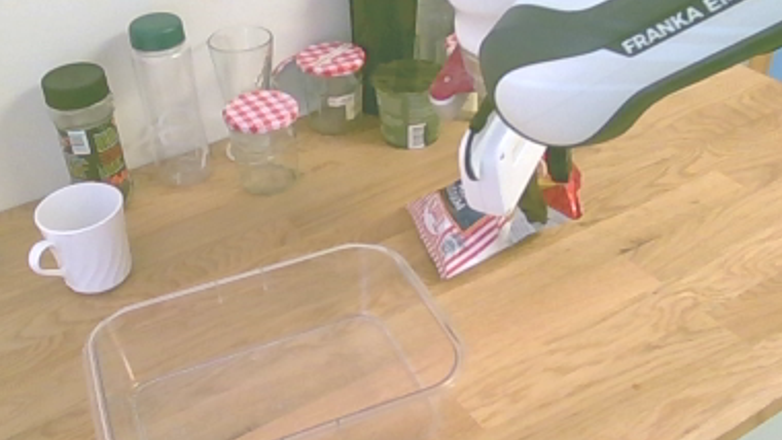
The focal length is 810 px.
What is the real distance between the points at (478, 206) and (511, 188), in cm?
2.9
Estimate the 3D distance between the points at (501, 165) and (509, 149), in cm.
1.6
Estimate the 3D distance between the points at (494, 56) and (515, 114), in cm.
3.6
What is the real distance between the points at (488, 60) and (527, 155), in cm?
18.7
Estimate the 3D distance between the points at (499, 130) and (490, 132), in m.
0.006
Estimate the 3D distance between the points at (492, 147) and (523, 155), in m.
0.051
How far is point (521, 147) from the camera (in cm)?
63.8
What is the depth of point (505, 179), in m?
0.626
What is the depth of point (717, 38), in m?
0.388
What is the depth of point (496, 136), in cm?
60.7
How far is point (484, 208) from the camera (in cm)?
64.5
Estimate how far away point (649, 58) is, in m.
0.413
